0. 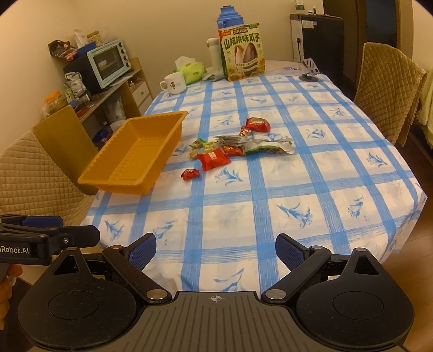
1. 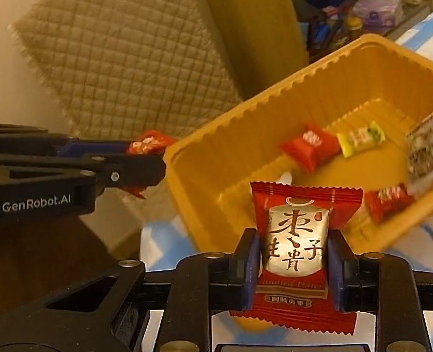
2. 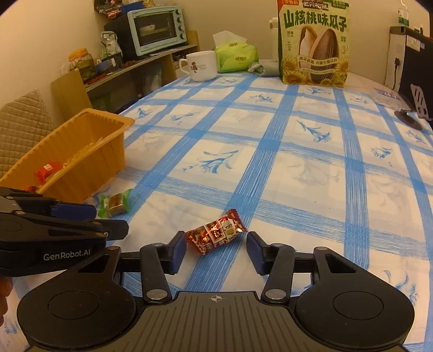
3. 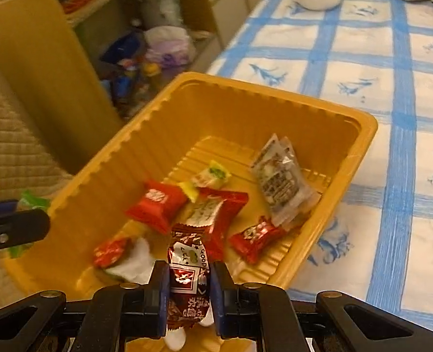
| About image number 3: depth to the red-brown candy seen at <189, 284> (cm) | 12.6 |
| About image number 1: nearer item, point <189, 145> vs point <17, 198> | point <17, 198> |
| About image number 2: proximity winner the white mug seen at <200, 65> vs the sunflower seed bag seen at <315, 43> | sunflower seed bag |
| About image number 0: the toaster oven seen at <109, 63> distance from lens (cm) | 111.5 |
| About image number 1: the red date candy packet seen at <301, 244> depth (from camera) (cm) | 12.9 |
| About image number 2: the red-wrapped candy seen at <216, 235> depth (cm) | 16.4 |
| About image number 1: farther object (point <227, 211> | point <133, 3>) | point <133, 3> |
